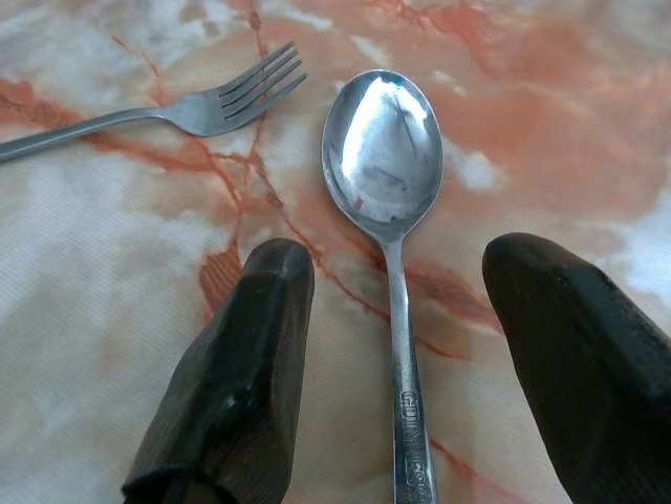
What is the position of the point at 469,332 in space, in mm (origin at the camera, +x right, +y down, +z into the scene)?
(40, 25, 122)

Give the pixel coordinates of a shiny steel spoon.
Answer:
[382, 159]

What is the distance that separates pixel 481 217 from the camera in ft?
0.463

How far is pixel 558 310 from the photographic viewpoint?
0.068 metres

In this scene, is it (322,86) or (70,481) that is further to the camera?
(322,86)

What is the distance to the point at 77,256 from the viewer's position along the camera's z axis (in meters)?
0.137

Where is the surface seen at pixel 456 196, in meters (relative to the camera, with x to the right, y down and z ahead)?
(0.043, -0.017, 0.145)

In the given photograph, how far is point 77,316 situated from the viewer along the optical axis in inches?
5.05

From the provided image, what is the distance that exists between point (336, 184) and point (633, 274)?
99 millimetres

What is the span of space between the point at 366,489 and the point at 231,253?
0.079 m

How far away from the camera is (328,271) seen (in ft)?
0.437

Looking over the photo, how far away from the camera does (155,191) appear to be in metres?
0.149

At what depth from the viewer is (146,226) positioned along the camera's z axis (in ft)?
0.467

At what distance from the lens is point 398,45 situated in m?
0.182

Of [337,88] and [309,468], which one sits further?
[337,88]

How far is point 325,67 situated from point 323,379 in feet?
0.416

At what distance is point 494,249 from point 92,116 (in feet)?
0.522

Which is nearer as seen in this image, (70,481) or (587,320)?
(587,320)
